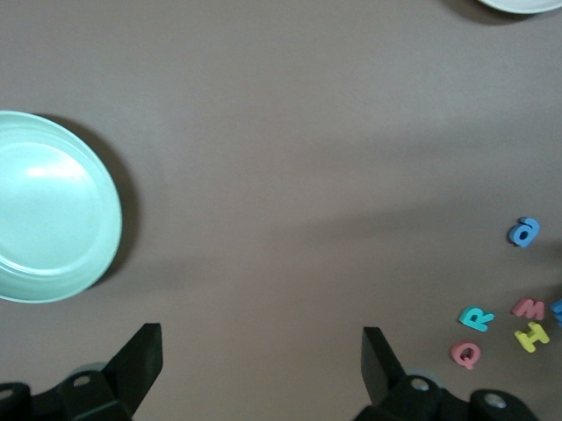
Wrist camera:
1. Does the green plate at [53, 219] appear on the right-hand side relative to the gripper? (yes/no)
No
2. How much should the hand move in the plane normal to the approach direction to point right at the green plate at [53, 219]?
Left by 0.241 m and up by 0.038 m
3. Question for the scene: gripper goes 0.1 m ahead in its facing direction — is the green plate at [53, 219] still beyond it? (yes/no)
Yes
